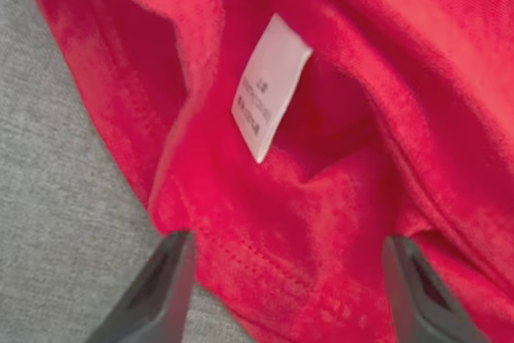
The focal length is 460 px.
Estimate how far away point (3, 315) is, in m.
0.113
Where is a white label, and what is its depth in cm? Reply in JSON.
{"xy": [281, 53], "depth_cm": 10.6}
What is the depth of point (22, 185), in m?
0.114
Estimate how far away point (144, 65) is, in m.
0.115
